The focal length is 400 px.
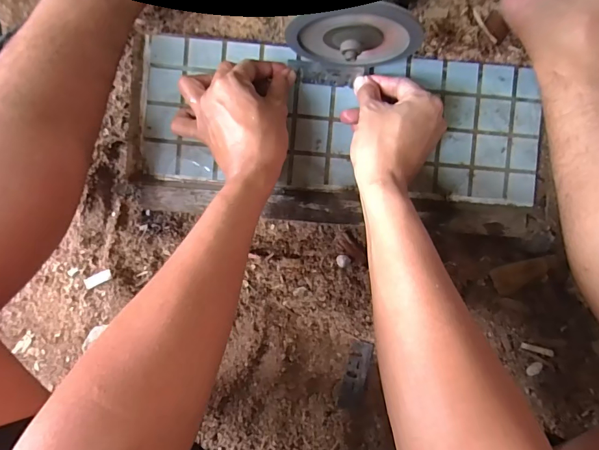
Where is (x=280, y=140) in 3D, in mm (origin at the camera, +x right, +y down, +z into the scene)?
(-18, -79, 374)

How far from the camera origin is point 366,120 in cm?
37.7

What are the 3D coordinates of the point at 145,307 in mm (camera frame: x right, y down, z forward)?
(-102, 55, 266)

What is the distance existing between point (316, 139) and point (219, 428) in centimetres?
35.9

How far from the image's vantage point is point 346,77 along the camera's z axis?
434 mm

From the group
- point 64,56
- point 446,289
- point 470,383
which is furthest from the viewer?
point 64,56

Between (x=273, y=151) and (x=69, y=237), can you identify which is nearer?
(x=273, y=151)

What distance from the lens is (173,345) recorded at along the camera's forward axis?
0.830 feet

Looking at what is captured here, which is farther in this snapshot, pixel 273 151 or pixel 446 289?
pixel 273 151

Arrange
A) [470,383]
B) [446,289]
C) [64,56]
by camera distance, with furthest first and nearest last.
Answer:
[64,56] → [446,289] → [470,383]

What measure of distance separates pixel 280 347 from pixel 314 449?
0.13 m

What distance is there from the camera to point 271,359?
48.6 cm

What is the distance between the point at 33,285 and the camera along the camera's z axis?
1.554 ft

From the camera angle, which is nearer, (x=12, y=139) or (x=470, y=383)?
(x=470, y=383)

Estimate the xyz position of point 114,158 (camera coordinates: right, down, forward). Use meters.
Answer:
(-0.218, -0.078, 0.472)

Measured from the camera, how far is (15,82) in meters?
0.33

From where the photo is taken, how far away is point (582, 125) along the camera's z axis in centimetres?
39.7

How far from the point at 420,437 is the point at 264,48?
394 millimetres

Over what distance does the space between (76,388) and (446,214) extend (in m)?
0.39

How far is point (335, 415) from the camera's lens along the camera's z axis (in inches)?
19.13

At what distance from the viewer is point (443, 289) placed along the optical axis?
0.983 feet

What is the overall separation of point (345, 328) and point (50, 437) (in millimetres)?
337

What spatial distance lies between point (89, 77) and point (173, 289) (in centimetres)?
23.6
